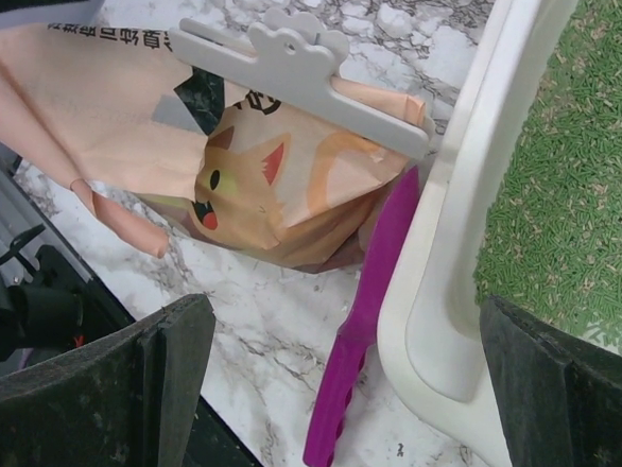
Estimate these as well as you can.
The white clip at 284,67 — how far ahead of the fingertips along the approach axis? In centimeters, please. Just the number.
12.8
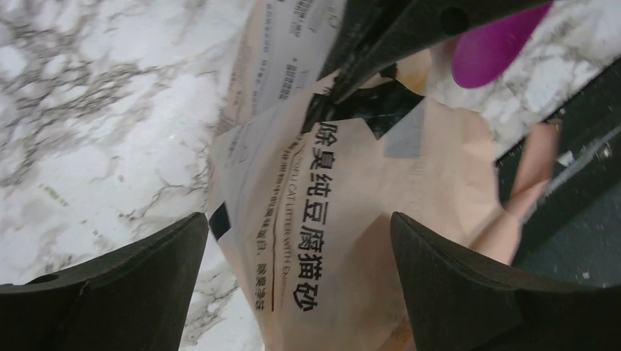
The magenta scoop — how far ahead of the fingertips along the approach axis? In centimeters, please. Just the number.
17.2
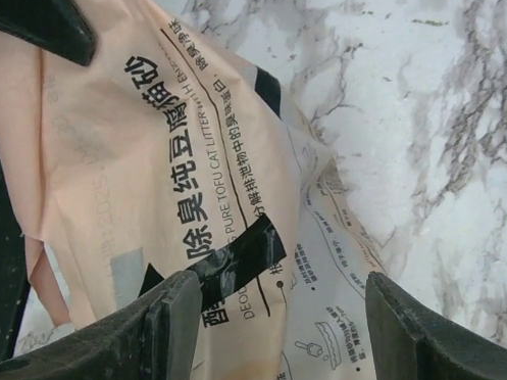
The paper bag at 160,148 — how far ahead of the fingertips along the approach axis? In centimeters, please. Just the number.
5.0
